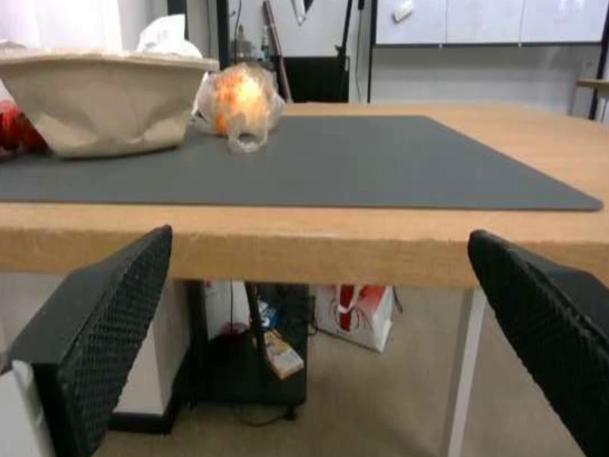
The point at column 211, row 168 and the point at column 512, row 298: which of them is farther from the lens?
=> the point at column 211, row 168
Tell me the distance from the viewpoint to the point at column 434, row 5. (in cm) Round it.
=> about 238cm
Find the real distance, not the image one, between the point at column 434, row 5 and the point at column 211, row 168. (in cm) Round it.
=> about 252cm
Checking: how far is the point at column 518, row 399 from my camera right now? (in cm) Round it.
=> about 123cm
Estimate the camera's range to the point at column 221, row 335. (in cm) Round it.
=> about 132cm
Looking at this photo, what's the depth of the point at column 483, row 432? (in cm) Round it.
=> about 112cm
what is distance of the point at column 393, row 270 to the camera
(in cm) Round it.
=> about 18cm
